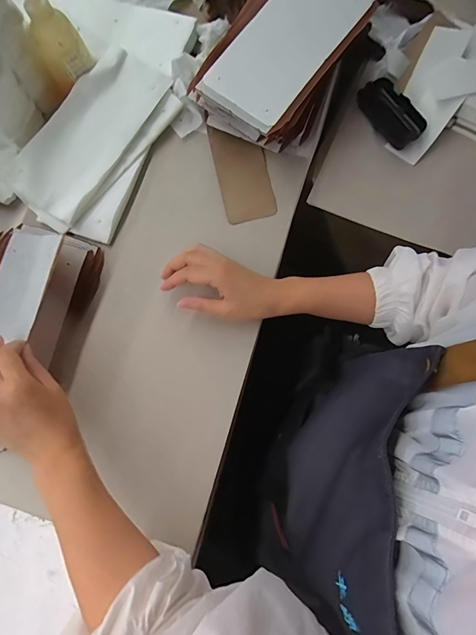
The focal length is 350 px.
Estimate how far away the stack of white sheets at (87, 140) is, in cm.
48.7
